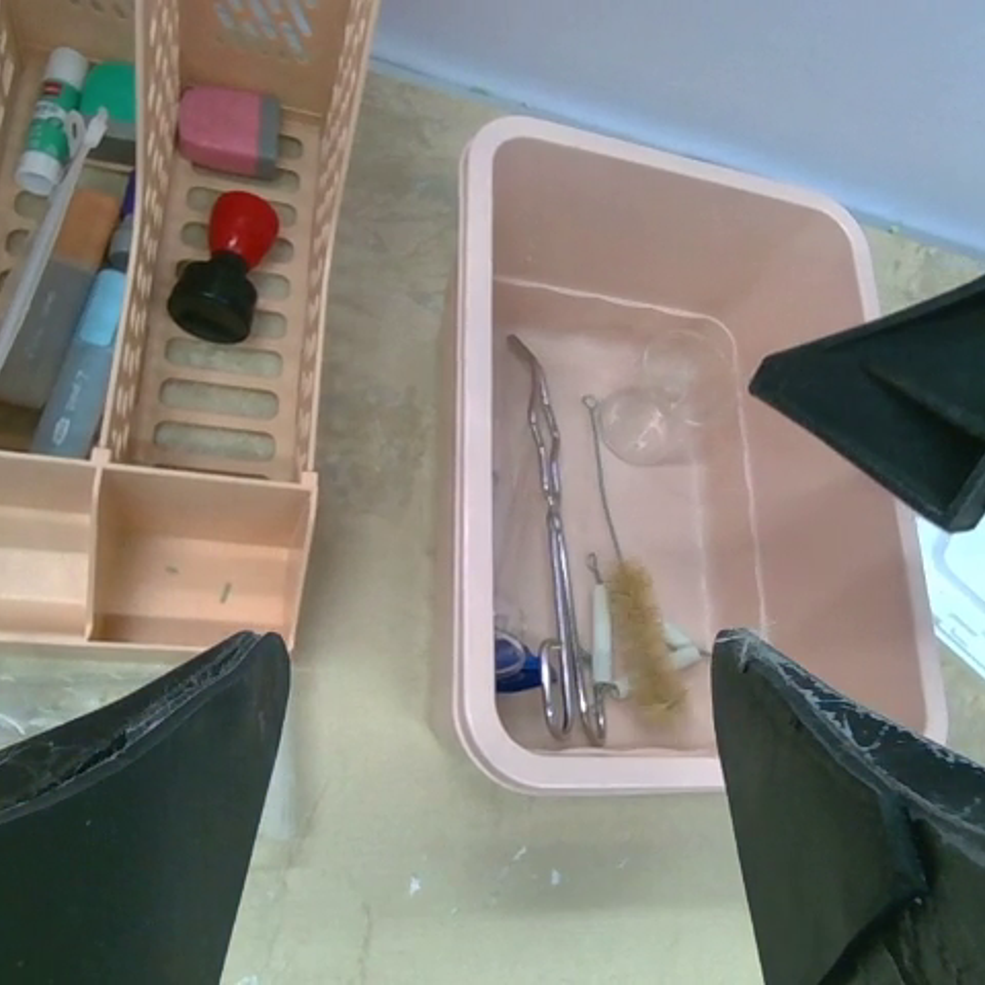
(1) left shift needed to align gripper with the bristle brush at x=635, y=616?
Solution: No.
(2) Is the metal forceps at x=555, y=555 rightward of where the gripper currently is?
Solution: Yes.
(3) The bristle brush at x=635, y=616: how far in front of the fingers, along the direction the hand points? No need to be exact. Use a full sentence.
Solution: To be level with the bristle brush at x=635, y=616, the gripper must still advance 20 cm.
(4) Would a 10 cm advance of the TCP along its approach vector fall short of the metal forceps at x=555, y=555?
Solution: Yes.
